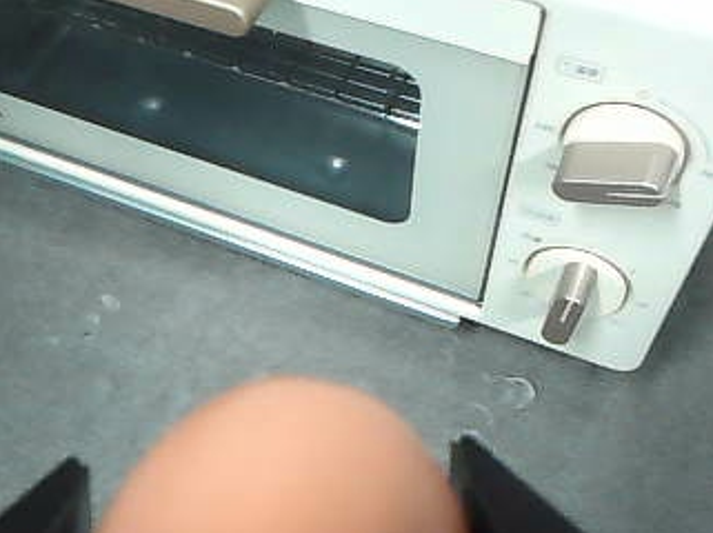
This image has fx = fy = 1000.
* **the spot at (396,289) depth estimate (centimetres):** 42.8
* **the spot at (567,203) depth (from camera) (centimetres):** 34.3
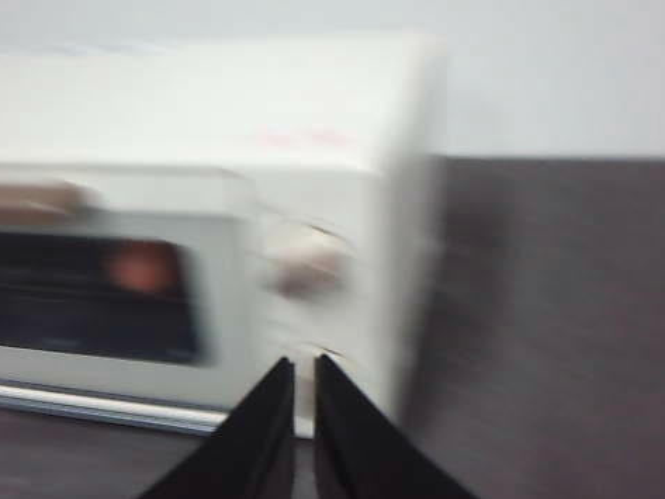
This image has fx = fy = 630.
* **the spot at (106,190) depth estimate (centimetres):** 30.2
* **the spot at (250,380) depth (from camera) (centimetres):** 35.8
